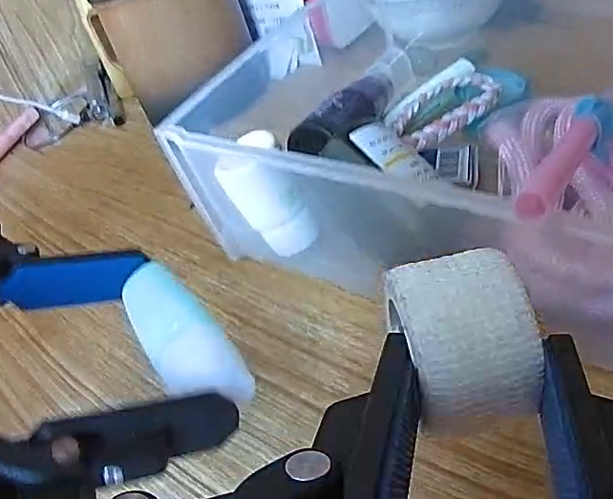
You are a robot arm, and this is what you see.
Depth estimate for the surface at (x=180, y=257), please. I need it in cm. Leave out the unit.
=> 30.1
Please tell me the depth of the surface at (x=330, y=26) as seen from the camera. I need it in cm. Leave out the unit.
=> 29.0
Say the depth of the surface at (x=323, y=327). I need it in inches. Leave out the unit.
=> 9.4
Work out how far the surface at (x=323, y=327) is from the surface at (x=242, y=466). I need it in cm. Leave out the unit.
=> 6.6
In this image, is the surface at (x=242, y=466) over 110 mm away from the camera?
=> Yes
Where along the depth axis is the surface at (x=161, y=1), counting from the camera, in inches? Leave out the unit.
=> 12.4
